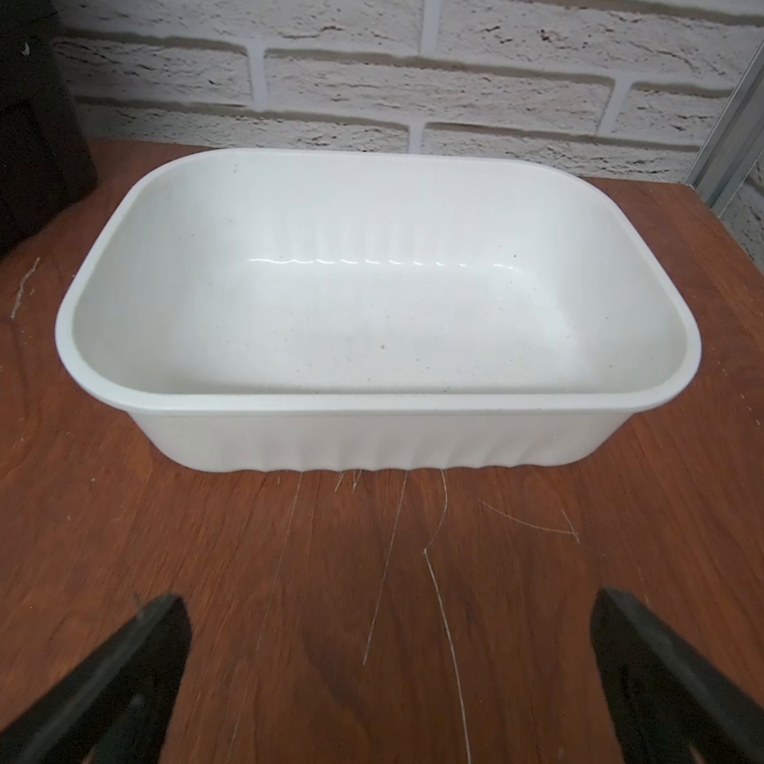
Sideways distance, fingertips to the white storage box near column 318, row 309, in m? Left by 0.046 metres
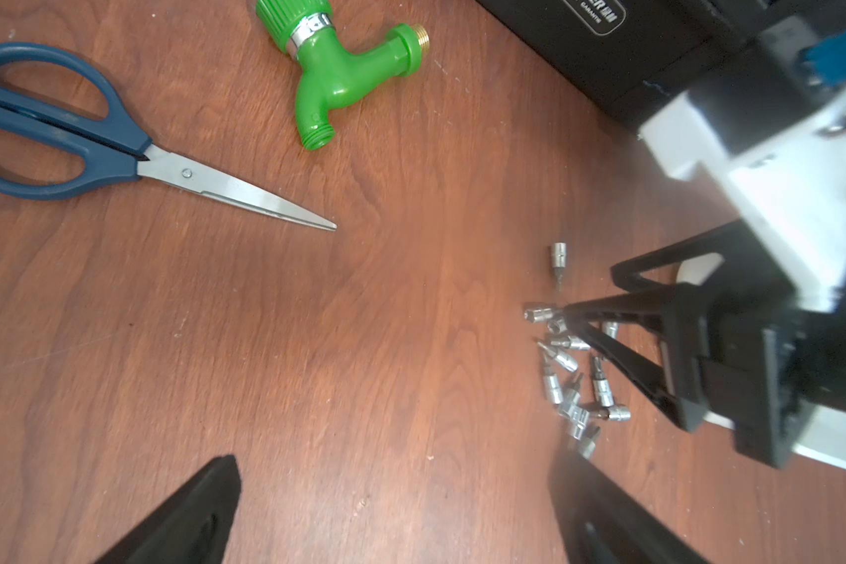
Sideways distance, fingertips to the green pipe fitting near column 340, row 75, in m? Left by 0.033 metres
